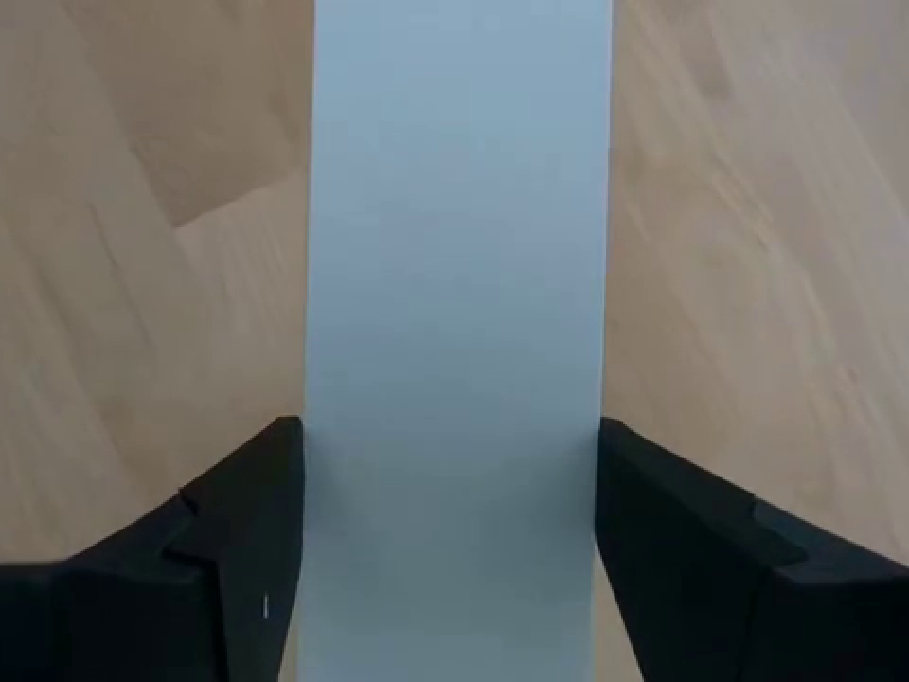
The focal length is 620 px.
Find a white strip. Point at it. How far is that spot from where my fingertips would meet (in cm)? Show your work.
Where the fingertips would meet: at (444, 448), depth ~ 10.9 cm
White strip: at (461, 125), depth ~ 10.3 cm
Ahead = object depth - fingertip depth = 10.3 - 10.9 = -0.6 cm
Right of the fingertips ~ 0.2 cm
Down from the fingertips ~ -5.5 cm
Total distance = sqrt(ahead**2 + right**2 + down**2) = sqrt((-0.6)**2 + 0.2**2 + (-5.5)**2) = 5.5 cm
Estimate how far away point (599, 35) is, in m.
0.104
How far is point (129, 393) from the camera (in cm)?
18.6
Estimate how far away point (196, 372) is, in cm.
18.8
